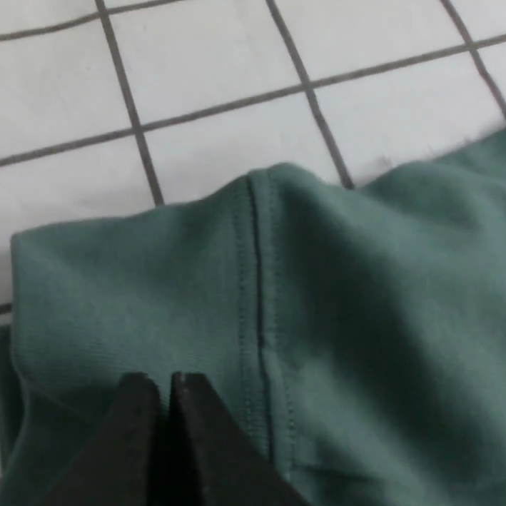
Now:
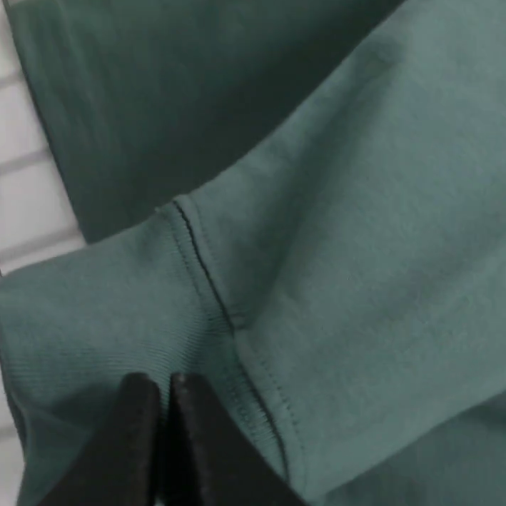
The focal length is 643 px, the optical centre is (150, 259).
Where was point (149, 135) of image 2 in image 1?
out of view
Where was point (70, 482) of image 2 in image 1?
on the gripper
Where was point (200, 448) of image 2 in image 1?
on the gripper
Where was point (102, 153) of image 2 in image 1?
out of view
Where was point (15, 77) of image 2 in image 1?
out of view
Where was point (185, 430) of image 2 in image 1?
on the gripper
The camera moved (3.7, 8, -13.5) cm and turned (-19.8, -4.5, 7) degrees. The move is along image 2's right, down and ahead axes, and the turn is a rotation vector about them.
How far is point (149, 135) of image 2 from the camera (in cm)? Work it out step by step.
Same point in image 1: out of view, so can't triangulate
Depth ~ 27.1 cm
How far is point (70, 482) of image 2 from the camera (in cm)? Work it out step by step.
Same point in image 1: it moves with the camera, so can't triangulate
Depth ~ 7.9 cm
